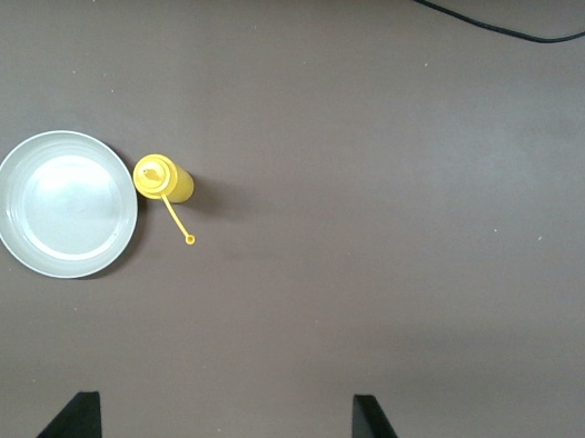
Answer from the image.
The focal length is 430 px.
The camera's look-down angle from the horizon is 86°.
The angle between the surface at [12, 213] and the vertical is 61°.
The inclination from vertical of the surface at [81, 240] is 88°.
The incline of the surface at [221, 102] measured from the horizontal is 0°.
